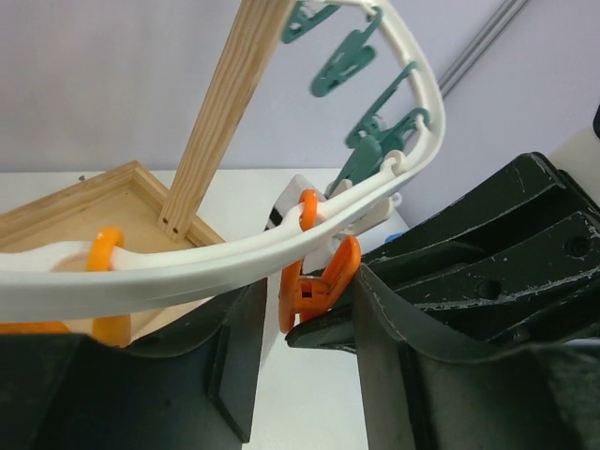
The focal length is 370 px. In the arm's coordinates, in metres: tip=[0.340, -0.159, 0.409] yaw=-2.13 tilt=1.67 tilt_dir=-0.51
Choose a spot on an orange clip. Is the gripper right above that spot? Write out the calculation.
Orange clip: at (305, 295)
Spot straight below the gripper: (307, 272)
Error right in the picture: about 0.001 m
Error up in the picture: about -0.008 m
Picture right, in the arm's axes = (cos(yaw), sin(yaw)) = (cos(-2.13), sin(-2.13)) = (-0.531, -0.848)
Picture up, in the arm's axes = (-sin(yaw), cos(yaw)) = (0.848, -0.531)
Move = error right * picture right + error up * picture up = 0.001 * (-0.531, -0.848) + (-0.008) * (0.848, -0.531) = (-0.007, 0.003) m
Goal = tip + move = (0.340, -0.159) + (-0.007, 0.003) = (0.333, -0.156) m
Length of the move = sqrt((-0.007)^2 + 0.003^2) = 0.008 m
Lined up (within 0.02 m)? 0.008 < 0.02, so yes
